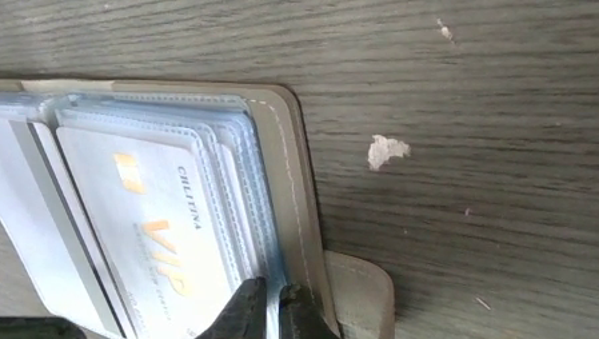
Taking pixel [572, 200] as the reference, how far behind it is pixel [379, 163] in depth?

Approx. 2.0cm

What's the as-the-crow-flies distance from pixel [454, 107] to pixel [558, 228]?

Approx. 2.8cm

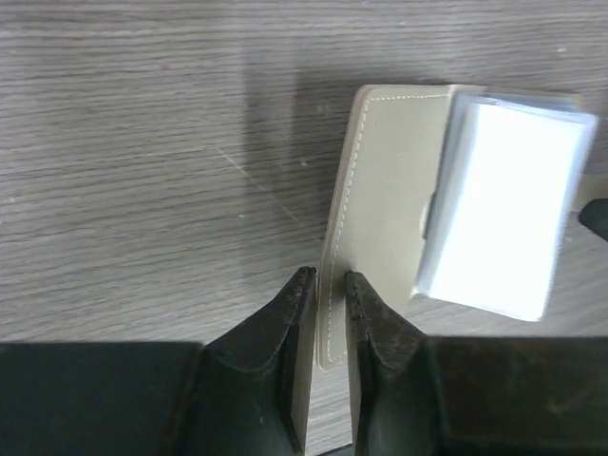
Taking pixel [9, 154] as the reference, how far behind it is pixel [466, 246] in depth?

Approx. 4.6cm

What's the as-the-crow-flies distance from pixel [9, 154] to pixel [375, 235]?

Approx. 12.8cm

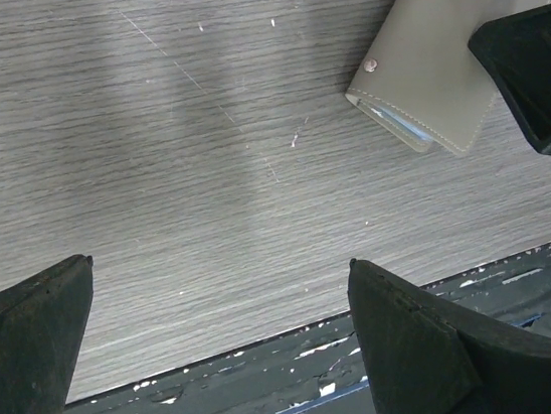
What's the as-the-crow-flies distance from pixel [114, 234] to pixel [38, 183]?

Approx. 4.1cm

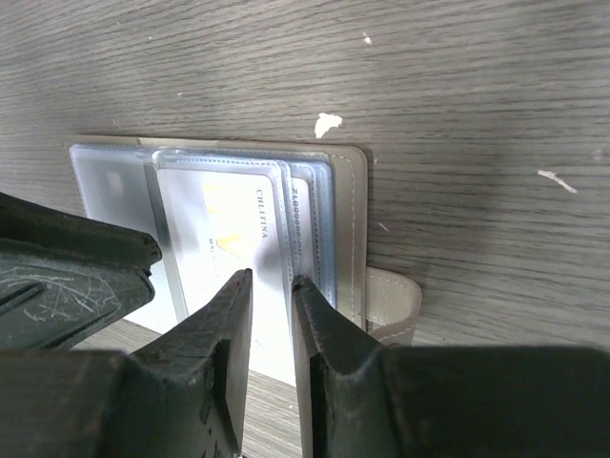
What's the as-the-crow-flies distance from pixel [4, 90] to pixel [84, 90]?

Approx. 7.6cm

